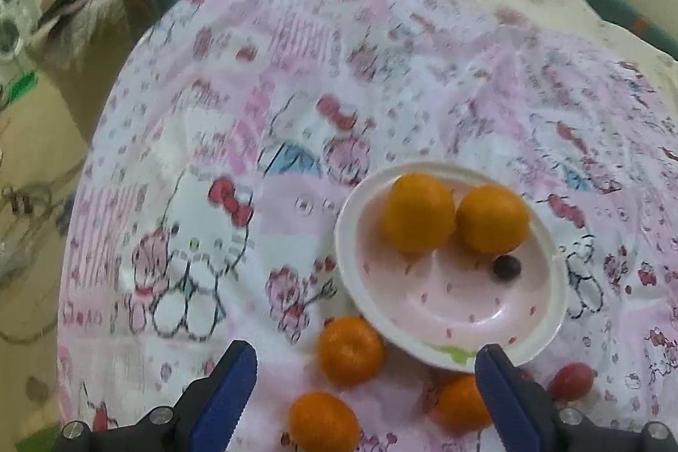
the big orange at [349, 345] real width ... 4 cm
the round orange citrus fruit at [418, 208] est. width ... 5 cm
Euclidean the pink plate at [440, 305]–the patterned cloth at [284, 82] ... 30 cm
